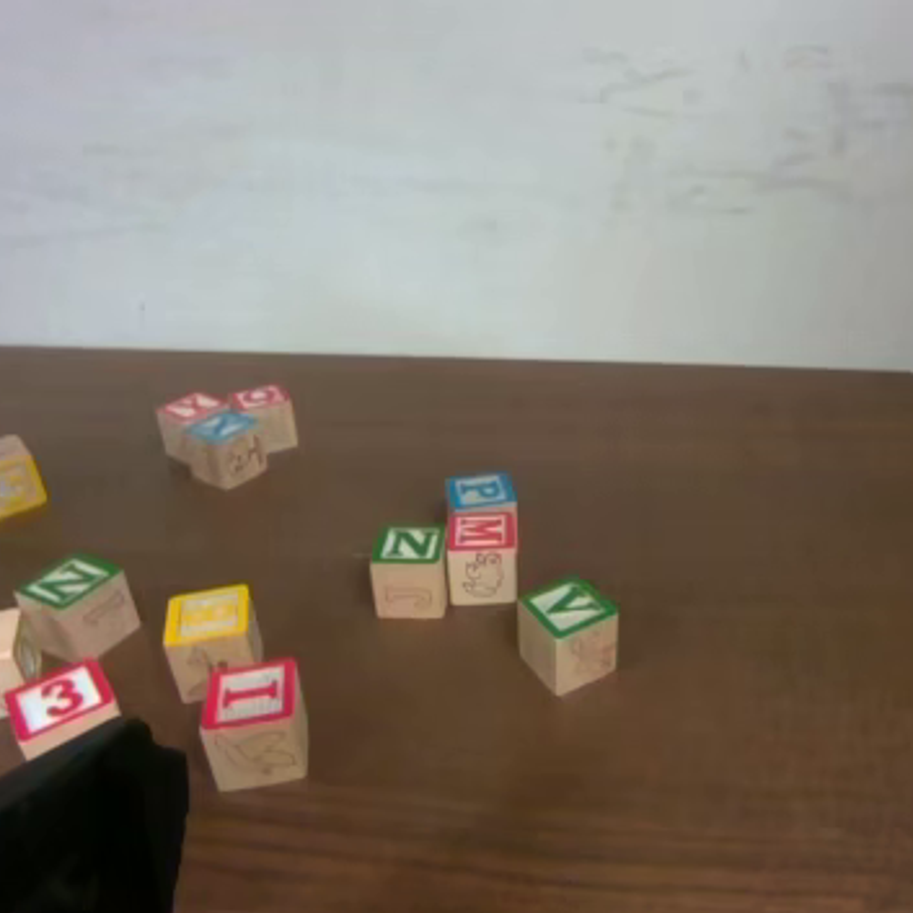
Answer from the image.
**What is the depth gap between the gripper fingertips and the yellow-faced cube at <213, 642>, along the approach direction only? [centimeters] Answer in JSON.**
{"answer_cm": 18.8}

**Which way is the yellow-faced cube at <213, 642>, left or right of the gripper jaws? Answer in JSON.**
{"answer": "left"}

